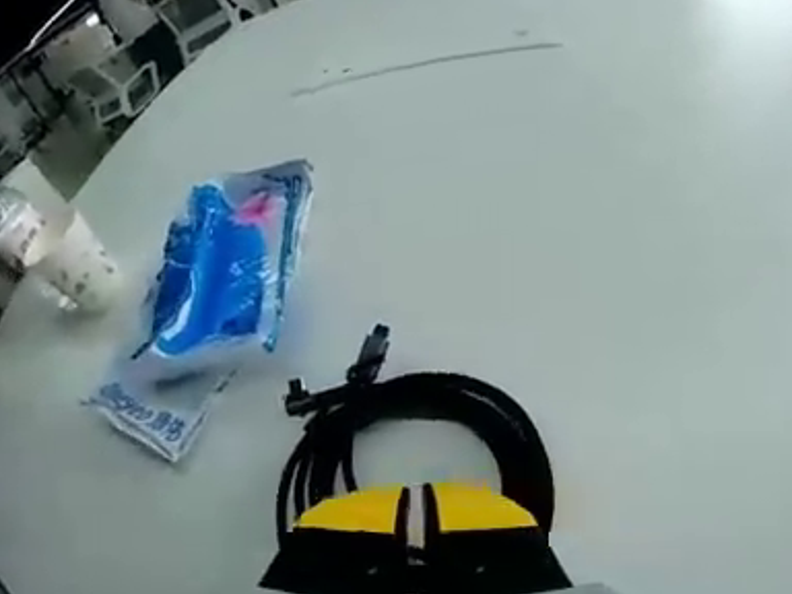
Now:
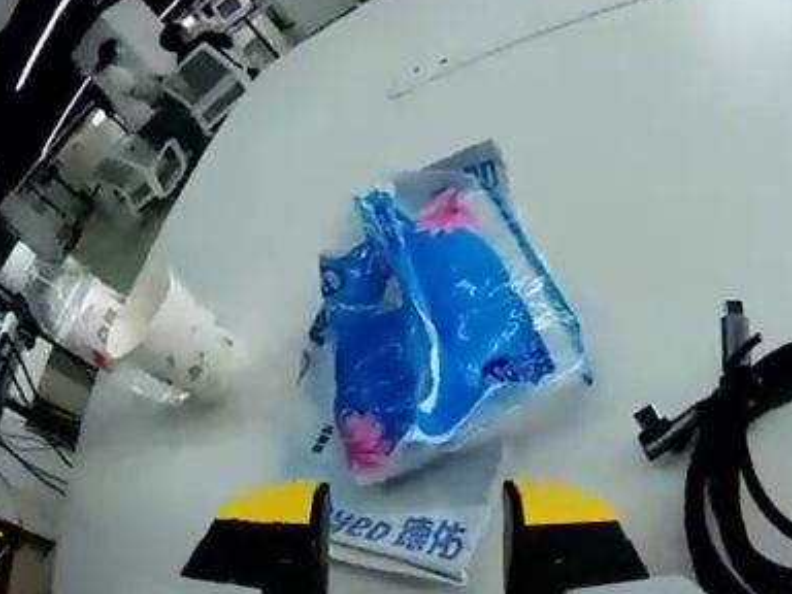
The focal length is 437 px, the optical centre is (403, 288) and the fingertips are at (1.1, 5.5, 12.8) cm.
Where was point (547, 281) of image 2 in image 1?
[281, 276]
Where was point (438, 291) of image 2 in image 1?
[223, 265]
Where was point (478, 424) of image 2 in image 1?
[195, 357]
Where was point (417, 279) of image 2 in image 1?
[206, 255]
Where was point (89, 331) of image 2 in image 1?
[15, 242]
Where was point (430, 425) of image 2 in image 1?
[167, 348]
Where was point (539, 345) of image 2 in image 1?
[257, 318]
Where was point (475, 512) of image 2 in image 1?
[193, 415]
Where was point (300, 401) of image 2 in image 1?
[139, 322]
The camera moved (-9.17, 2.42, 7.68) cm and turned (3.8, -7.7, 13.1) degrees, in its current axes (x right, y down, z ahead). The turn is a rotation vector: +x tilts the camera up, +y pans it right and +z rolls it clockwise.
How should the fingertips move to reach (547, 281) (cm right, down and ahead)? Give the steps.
In image 1: (281, 276)
Lens distortion: small
Without the rotation = (281, 276) rotated by (-3.8, 7.7, -13.1) degrees = (345, 325)
Shift in x = 345 − 547 = -202 px
Pixels from centre = 345 − 403 = -58 px
Depth = (focal length × move right − pixels from centre × move ahead) ÷ shift = (437 × (-9.17) − (-58) × 7.68) ÷ (-202) = (-4007.29 − (-445.44)) ÷ (-202) = -3561.85 ÷ (-202) = 17.6 cm
Right of the camera ≈ 6.0 cm
Down from the camera ≈ -0.3 cm
Offset = (right, down, depth) − fingertips = (6.0, -0.3, 17.6) − (1.1, 5.5, 12.8) = (4.9, -5.8, 4.8) cm
Between the fingers? no
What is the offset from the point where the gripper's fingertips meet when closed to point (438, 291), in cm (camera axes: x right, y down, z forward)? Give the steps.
In image 1: (223, 265)
Lens distortion: too large to triangulate
Depth ≈ 18.2 cm
Right of the camera = (x − centre x) × depth ÷ focal length = (438 − 403) × 18.2 ÷ 437 = 1.5 cm
Down from the camera = (y − centre y) × depth ÷ focal length = (291 − 288) × 18.2 ÷ 437 = 0.1 cm
Offset = (right, down, depth) − fingertips = (1.5, 0.1, 18.2) − (1.1, 5.5, 12.8) = (0.4, -5.4, 5.4) cm
Between the fingers? no
